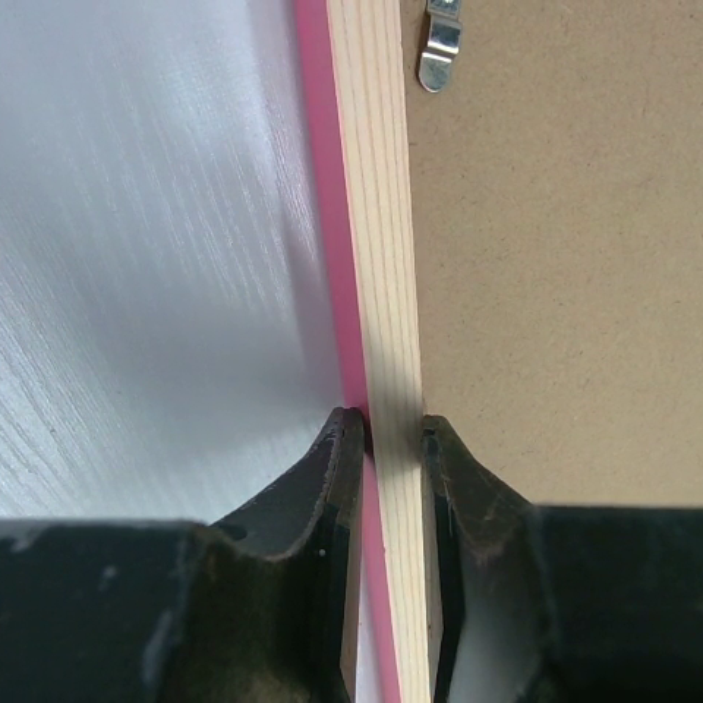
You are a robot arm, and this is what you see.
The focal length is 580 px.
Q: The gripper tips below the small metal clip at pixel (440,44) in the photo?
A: Yes.
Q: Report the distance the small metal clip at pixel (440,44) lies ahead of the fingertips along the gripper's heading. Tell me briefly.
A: Approximately 4.4 cm.
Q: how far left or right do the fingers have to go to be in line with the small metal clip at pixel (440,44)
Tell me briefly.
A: Estimate: 1.1 cm to the right.
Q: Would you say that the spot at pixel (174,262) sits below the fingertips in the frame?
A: No.
